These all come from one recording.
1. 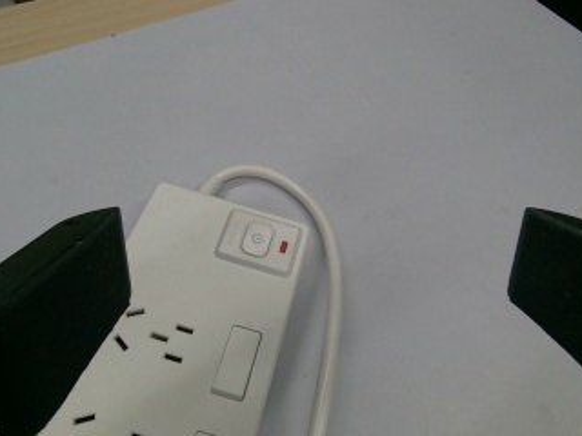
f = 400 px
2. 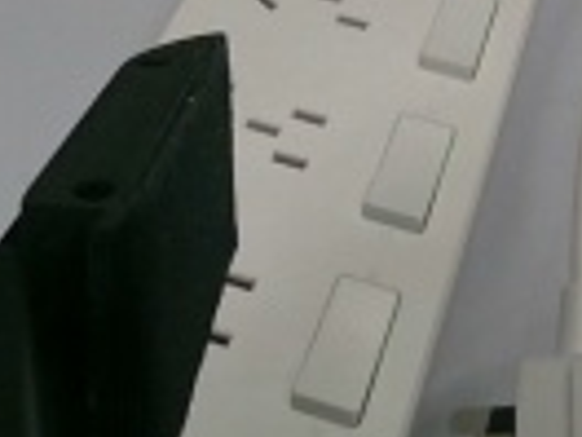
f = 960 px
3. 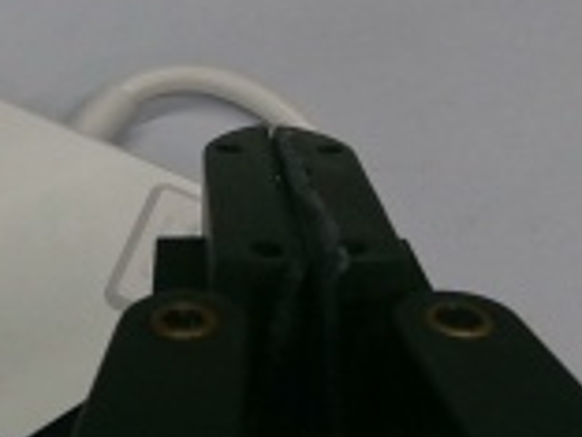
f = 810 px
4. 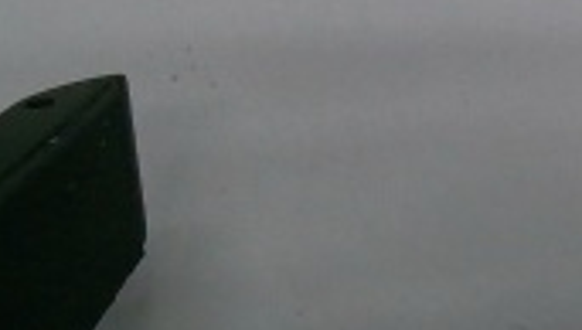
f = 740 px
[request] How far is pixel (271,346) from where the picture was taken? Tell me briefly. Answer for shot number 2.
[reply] The z-distance from the camera to pixel (271,346) is 197 millimeters.
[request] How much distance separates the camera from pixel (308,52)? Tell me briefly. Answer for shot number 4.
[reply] In camera coordinates, pixel (308,52) has a depth of 128 millimeters.
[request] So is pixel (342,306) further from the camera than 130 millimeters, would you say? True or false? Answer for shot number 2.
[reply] true
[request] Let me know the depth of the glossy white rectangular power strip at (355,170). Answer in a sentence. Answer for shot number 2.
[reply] The camera depth at the glossy white rectangular power strip at (355,170) is 216 millimeters.
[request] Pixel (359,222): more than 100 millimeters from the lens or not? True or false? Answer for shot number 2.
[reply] true
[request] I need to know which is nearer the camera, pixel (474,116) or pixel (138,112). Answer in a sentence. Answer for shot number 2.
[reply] The nearer to the camera, of pixel (474,116) and pixel (138,112), is pixel (138,112).
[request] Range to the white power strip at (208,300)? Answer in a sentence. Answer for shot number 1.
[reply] In camera coordinates, the white power strip at (208,300) has a depth of 180 millimeters.
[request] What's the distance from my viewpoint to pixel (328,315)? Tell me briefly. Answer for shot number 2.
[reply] Along the camera's viewing axis, pixel (328,315) is 198 millimeters out.
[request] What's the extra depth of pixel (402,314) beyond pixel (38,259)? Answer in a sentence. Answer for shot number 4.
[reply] From the viewpoint, pixel (402,314) is farther than pixel (38,259) by approximately 33 millimeters.
